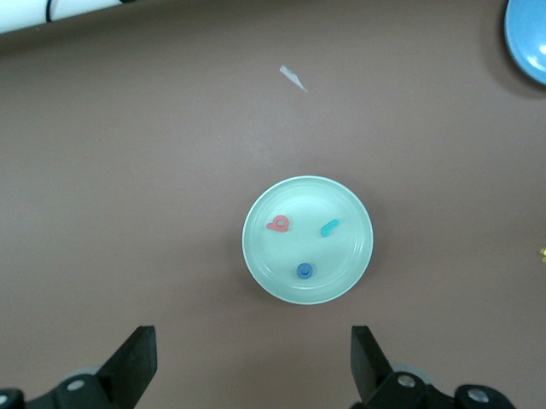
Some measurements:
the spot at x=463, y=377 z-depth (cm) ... 55
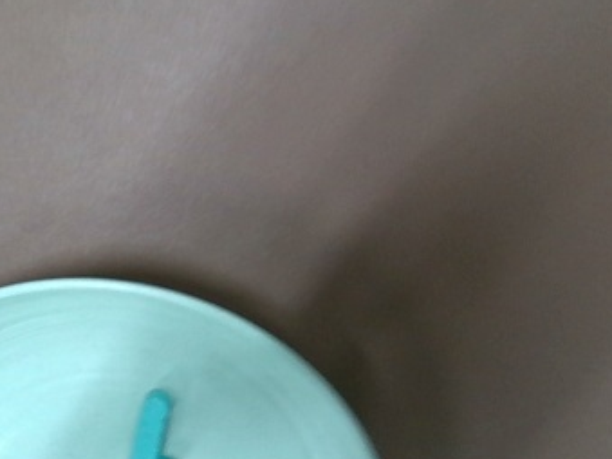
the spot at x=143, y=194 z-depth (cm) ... 23
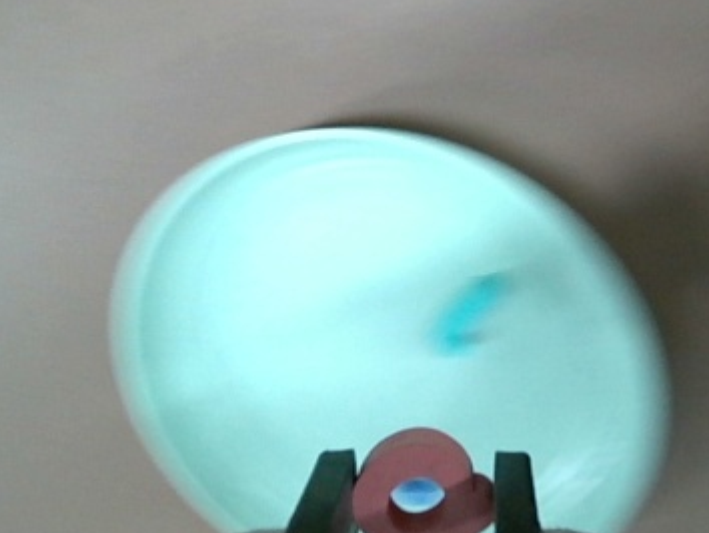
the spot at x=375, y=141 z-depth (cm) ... 25
